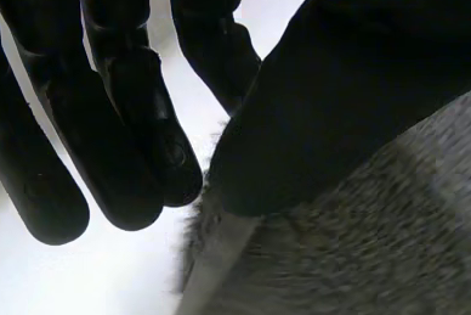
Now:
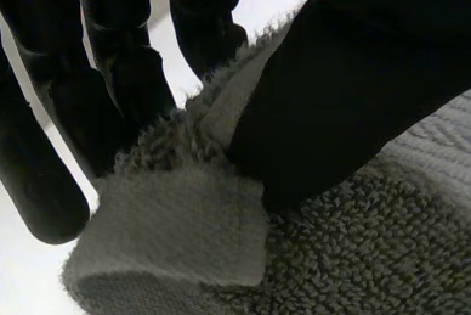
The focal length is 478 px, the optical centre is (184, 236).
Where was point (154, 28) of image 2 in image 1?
hidden
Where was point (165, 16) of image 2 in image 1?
hidden
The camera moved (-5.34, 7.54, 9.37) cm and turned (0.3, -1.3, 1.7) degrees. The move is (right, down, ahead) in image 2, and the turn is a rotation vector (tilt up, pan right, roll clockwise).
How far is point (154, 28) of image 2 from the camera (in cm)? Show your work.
In image 1: hidden, so can't triangulate
Estimated depth ≈ 55.2 cm
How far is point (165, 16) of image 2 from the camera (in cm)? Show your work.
In image 1: hidden, so can't triangulate
Estimated depth ≈ 55.9 cm
